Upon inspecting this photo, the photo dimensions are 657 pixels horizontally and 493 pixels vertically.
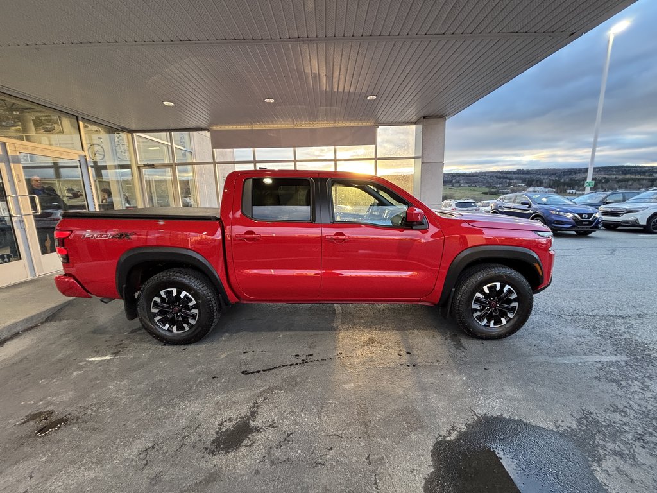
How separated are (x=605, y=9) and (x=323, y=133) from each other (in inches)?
282

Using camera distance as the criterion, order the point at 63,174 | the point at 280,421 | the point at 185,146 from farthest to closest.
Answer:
the point at 185,146, the point at 63,174, the point at 280,421

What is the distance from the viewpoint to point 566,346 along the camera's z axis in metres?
3.10

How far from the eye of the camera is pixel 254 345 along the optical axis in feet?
10.5

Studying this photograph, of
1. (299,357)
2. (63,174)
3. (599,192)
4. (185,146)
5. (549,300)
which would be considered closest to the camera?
(299,357)

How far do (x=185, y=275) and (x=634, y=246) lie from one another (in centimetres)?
1135

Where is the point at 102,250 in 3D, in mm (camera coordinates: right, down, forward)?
(-2444, 38, 3066)

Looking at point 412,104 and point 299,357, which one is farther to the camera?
point 412,104

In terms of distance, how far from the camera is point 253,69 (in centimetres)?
527

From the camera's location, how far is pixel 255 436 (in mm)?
2016

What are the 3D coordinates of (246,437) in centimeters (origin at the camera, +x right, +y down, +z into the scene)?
(-58, 135, 201)

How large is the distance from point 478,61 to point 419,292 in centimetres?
472

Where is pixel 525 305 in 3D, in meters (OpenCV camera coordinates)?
(2.18, 0.66, 3.14)

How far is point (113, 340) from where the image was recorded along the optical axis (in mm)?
3391

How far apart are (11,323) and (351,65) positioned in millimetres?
6451

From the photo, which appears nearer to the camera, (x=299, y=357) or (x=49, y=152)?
(x=299, y=357)

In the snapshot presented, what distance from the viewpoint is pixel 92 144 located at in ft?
25.7

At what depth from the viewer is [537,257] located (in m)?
3.12

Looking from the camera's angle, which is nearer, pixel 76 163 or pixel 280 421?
pixel 280 421

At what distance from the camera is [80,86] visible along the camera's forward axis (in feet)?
18.4

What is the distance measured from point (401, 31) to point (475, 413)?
16.0 ft

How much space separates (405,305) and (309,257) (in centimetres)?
198

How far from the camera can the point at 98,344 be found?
10.9 feet
